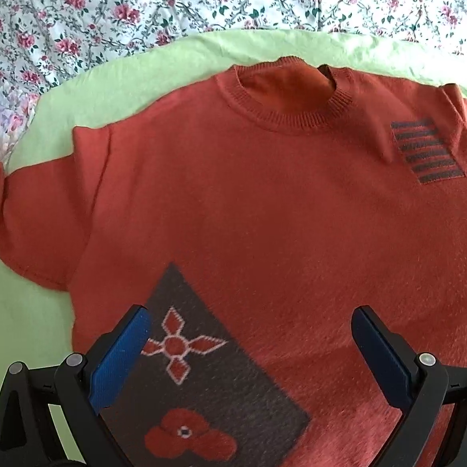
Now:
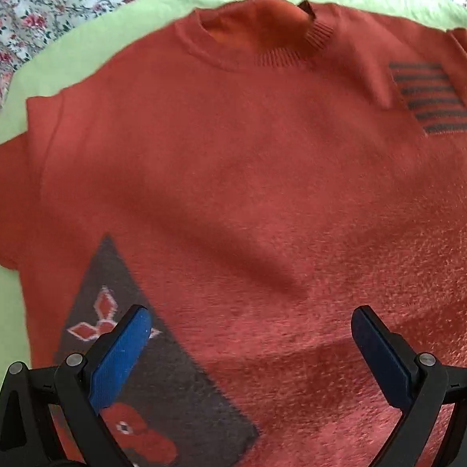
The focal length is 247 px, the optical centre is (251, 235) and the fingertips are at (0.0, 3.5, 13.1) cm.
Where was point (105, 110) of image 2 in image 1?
[156, 151]
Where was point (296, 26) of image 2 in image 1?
[320, 91]
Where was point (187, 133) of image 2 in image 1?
[234, 180]
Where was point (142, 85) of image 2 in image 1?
[190, 133]
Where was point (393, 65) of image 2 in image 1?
[394, 124]
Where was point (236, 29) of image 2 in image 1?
[270, 90]
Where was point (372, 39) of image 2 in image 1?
[378, 101]
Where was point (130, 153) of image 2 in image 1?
[183, 193]
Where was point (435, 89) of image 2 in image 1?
[427, 144]
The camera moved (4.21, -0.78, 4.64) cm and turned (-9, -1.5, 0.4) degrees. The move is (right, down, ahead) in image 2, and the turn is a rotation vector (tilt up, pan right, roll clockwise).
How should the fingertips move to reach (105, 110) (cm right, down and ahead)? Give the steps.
Match in image 1: (156, 151)
Lens distortion: too large to triangulate
Depth: about 19.0 cm
Right of the camera: about -14.5 cm
Down from the camera: about -12.4 cm
From the fingertips = (right, down, depth) - fingertips = (-14.5, -12.4, 19.0) - (0.0, 3.5, 13.1) = (-14.5, -15.9, 5.9) cm
Is that point where the fingertips would close? no
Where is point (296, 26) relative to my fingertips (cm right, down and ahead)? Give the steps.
Match in image 1: (320, 91)
Lens distortion: large, but it mostly cancels out here
Corrected for the turn = (320, 91) rotated by (9, 1.5, -0.4) degrees = (334, 31)
Parallax in x = 334 - 296 = 38 px
Pixels from centre = 334 - 251 = 83 px
Depth = (focal length * move right - pixels from centre * move ahead) / parallax = (247 * 4.21 - 83 * 4.64) / 38 = (1039.87 - 385.12) / 38 = 654.75 / 38 = 17.2 cm
Right of the camera: about 4.3 cm
Down from the camera: about -20.3 cm
From the fingertips = (right, down, depth) - fingertips = (4.3, -20.3, 17.2) - (0.0, 3.5, 13.1) = (4.3, -23.8, 4.1) cm
Is that point where the fingertips would close? no
